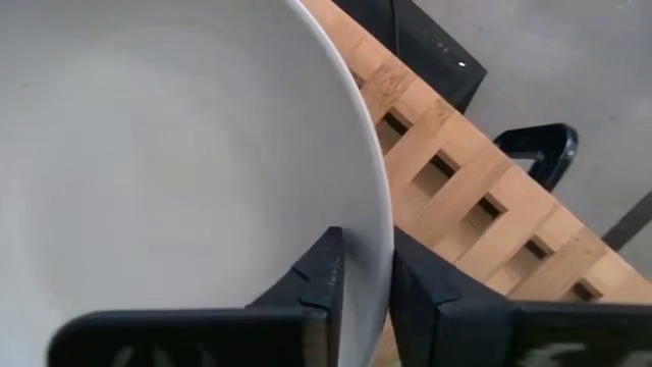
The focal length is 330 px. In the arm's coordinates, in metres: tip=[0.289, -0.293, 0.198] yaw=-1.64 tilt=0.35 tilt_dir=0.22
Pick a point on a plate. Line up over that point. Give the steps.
Plate: at (191, 152)
Spot straight below the gripper: (363, 240)
Error right in the picture: about -0.072 m
Error up in the picture: about 0.031 m
Picture right, in the arm's axes = (cos(yaw), sin(yaw)) = (cos(-1.64), sin(-1.64)) = (-0.069, -0.998)
Picture up, in the arm's axes = (-sin(yaw), cos(yaw)) = (0.998, -0.069)
Move = error right * picture right + error up * picture up = -0.072 * (-0.069, -0.998) + 0.031 * (0.998, -0.069) = (0.036, 0.070) m
New position = tip + move = (0.289, -0.293) + (0.036, 0.070) = (0.325, -0.223) m
Length of the move = sqrt(0.036^2 + 0.070^2) = 0.079 m
Already lined up (within 0.02 m)? 0.079 >= 0.02, so no
